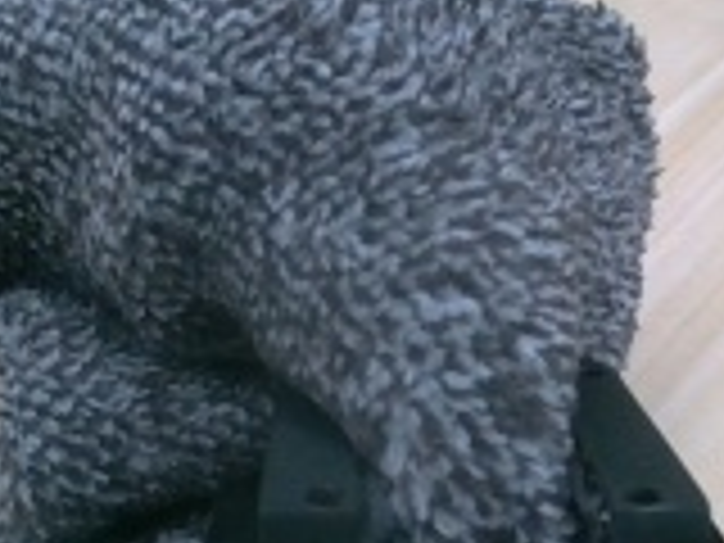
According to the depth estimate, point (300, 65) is 88 mm from the camera.
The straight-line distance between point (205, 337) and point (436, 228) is 28 mm.
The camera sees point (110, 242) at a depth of 95 mm.
